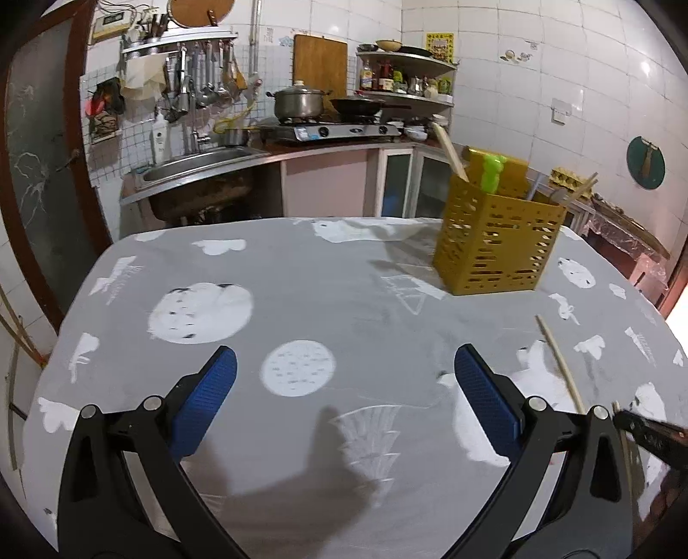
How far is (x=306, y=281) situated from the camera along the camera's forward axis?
0.299 metres

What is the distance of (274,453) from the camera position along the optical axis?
5.76 inches

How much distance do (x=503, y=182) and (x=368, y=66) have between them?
1.841 m

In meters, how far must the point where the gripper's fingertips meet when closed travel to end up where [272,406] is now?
0.096

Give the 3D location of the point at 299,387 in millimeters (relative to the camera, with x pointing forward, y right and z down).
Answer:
(193, -35, 89)

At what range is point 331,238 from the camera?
1.225 ft

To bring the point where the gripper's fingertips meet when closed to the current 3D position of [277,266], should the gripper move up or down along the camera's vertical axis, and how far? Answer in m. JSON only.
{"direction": "up", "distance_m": 0.044}

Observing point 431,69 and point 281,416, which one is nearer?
point 281,416

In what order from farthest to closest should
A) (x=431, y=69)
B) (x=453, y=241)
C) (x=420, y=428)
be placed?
(x=431, y=69) > (x=453, y=241) > (x=420, y=428)

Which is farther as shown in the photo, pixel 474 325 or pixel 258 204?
pixel 258 204

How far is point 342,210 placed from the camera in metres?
1.380

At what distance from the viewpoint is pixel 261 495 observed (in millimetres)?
119

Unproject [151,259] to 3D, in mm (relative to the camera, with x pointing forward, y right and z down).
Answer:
(304, -273, -20)

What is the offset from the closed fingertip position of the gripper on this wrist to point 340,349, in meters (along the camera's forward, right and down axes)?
(0.097, -0.003, 0.032)

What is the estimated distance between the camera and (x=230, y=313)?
24.9 cm

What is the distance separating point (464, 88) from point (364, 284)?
6.581 feet

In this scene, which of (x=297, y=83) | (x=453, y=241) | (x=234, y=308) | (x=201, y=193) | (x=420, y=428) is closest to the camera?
(x=420, y=428)

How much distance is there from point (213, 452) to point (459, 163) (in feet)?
1.198

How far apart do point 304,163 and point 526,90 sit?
5.229 ft

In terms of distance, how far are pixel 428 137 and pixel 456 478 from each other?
80.62 inches

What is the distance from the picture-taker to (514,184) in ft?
0.975

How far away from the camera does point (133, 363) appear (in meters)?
0.179

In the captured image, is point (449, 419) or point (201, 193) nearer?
point (449, 419)

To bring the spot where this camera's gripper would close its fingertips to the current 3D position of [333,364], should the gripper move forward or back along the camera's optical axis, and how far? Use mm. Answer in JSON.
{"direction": "forward", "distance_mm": 83}

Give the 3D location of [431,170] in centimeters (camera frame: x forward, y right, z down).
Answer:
(144.9, 52.7, -62.2)

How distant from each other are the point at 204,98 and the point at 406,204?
135.1 centimetres

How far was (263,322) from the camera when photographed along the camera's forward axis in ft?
0.801
